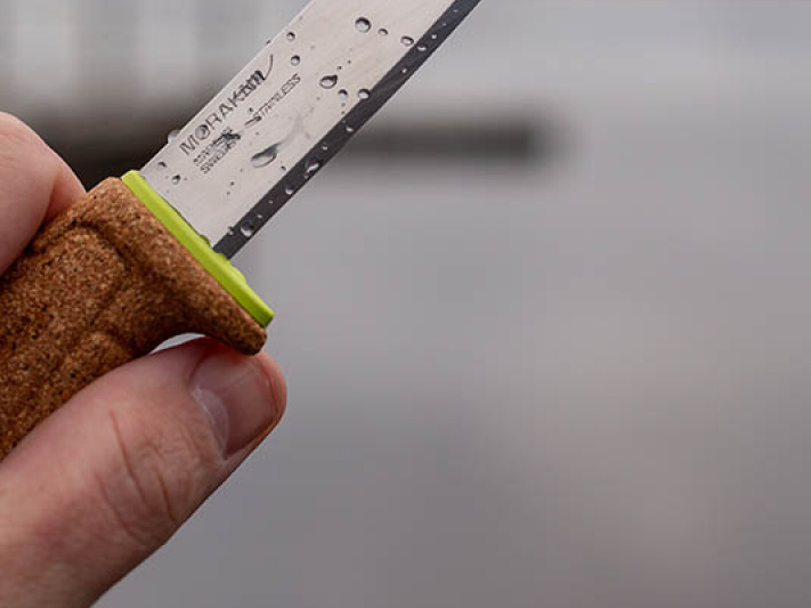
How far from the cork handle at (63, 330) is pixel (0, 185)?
0.9 inches.
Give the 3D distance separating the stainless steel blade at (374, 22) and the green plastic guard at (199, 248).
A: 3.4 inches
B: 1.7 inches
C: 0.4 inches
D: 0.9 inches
B: 1.7 inches
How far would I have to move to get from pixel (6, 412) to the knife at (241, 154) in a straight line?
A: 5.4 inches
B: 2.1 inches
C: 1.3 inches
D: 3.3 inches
B: 2.1 inches
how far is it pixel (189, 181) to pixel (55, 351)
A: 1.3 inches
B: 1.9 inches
A: 1.3 inches
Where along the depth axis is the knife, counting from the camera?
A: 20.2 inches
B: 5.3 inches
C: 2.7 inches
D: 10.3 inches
D: 10.3 inches
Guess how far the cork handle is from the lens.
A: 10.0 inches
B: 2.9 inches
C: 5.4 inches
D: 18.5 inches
A: 10.0 inches
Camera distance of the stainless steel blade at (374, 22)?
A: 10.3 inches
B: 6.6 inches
A: 10.3 inches
